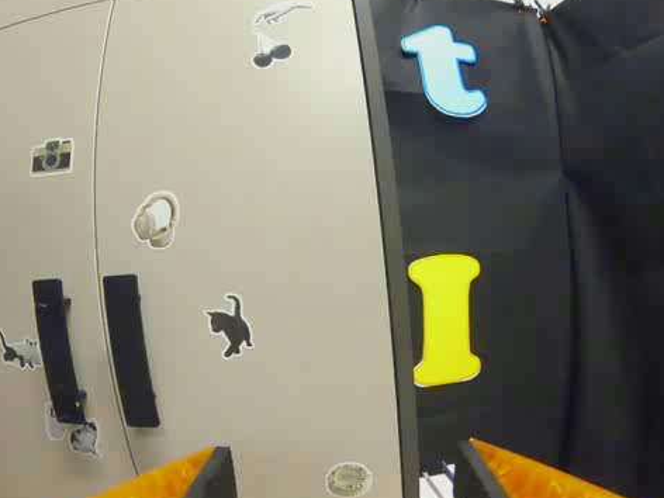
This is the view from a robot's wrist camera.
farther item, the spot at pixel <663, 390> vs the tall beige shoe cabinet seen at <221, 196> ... the spot at pixel <663, 390>
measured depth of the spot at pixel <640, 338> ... 75.3 centimeters
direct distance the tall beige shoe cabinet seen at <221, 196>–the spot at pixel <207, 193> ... 1.3 centimeters
